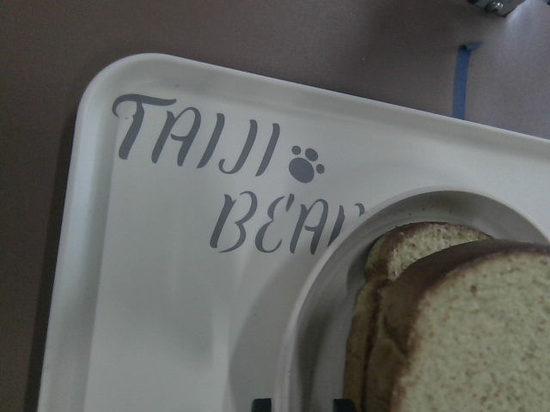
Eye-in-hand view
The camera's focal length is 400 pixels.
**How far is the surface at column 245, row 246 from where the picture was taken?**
196 millimetres

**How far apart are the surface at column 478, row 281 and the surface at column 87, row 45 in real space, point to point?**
194 millimetres

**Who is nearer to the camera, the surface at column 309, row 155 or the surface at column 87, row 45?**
The surface at column 87, row 45

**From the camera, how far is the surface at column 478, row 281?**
150 millimetres

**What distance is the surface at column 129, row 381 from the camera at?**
171 millimetres

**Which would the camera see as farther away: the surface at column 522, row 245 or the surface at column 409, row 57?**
The surface at column 409, row 57

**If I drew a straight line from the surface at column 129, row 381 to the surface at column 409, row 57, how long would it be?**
233 millimetres

